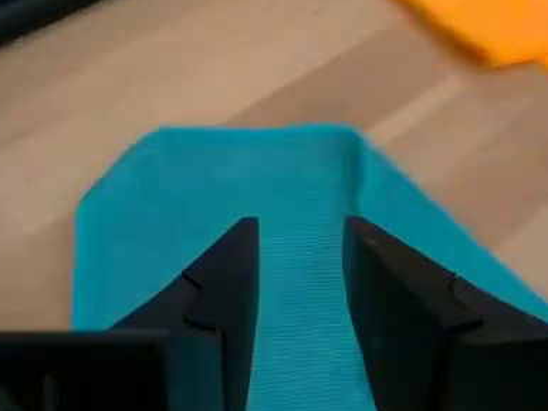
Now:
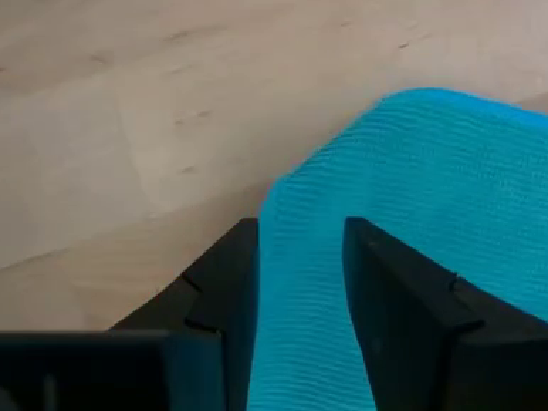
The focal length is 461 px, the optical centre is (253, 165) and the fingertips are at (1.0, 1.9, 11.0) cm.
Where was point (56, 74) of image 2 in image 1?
out of view
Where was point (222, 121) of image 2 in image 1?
[51, 173]
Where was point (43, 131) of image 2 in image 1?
out of view
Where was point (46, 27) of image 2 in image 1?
out of view
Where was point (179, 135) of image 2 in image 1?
[26, 187]
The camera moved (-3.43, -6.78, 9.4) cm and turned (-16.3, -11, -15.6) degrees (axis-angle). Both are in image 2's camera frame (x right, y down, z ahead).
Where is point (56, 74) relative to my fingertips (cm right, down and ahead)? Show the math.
In image 1: out of view, so can't triangulate
Estimated depth: about 13.2 cm
Right of the camera = (x - centre x) * depth / focal length = (56 - 253) * 13.2 / 461 = -5.6 cm
Down from the camera = (y - centre y) * depth / focal length = (74 - 165) * 13.2 / 461 = -2.6 cm
From the fingertips = (right, down, depth) - fingertips = (-5.6, -2.6, 13.2) - (1.0, 1.9, 11.0) = (-6.6, -4.5, 2.2) cm
Between the fingers? no
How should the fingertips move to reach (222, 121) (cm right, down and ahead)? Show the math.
In image 1: (51, 173)
Lens distortion: small
Corrected for the turn = (51, 173) rotated by (16.3, 11, 15.6) degrees = (164, 1)
Disparity in y = 1 - 121 = -120 px
Pixels from centre = 1 - 165 = -164 px
Depth = (focal length * move down - pixels from centre * move ahead) / disparity = (461 * (-6.78) - (-164) * 9.4) / (-120) = (-3125.58 - (-1541.6)) / (-120) = -1583.98 / (-120) = 13.2 cm
Right of the camera = (x - centre x) * depth / focal length = (222 - 253) * 13.2 / 461 = -0.9 cm
Down from the camera = (y - centre y) * depth / focal length = (121 - 165) * 13.2 / 461 = -1.3 cm
From the fingertips = (right, down, depth) - fingertips = (-0.9, -1.3, 13.2) - (1.0, 1.9, 11.0) = (-1.9, -3.2, 2.2) cm
Between the fingers? no
